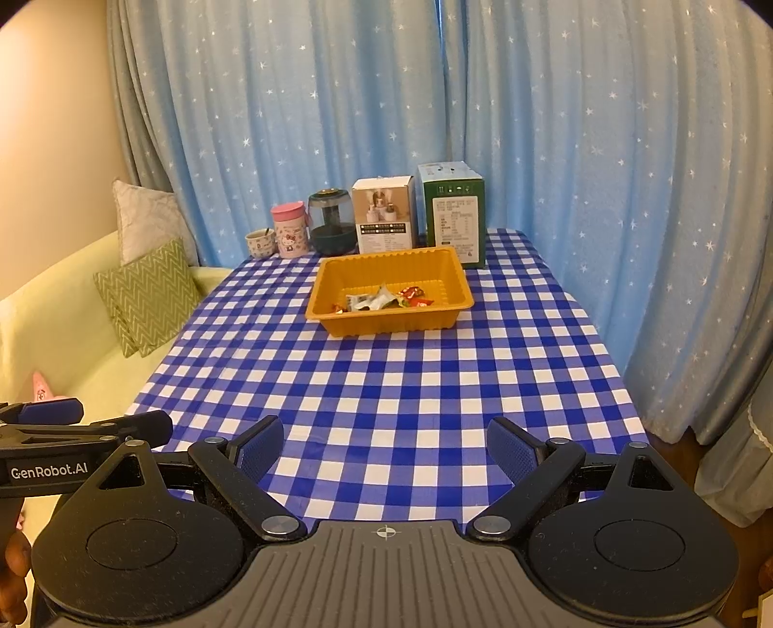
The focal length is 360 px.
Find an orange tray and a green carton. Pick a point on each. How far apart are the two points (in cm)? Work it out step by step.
Orange tray: at (436, 271), depth ≈ 73.0 cm
Green carton: at (449, 190), depth ≈ 68.4 cm
Offset across the image ≈ 16.4 cm
Depth offset = 73.0 - 68.4 = 4.6 cm
Distance = √(offset across the image² + depth offset²) = √(16.4² + 4.6²) = 17.0 cm
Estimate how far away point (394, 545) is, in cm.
5.3
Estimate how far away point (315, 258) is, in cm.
92.6
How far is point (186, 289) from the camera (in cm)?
135.8
